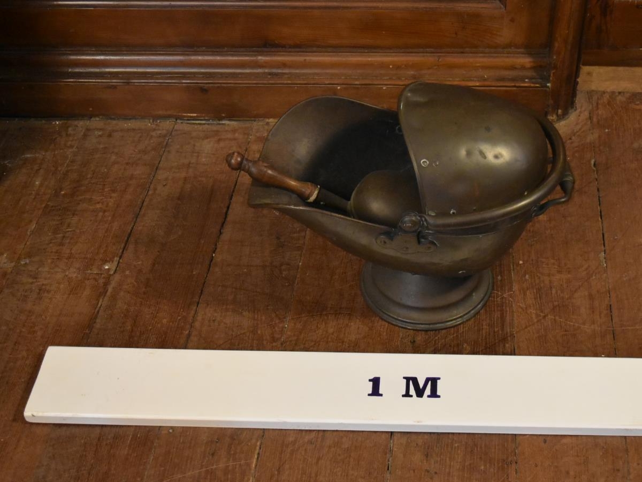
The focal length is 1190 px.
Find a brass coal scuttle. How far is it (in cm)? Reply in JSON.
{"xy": [415, 190], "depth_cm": 162.4}
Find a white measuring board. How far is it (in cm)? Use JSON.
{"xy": [401, 392], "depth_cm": 167.7}
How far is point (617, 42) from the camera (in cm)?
217.6
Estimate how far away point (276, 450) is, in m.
1.654
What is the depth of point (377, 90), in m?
2.067
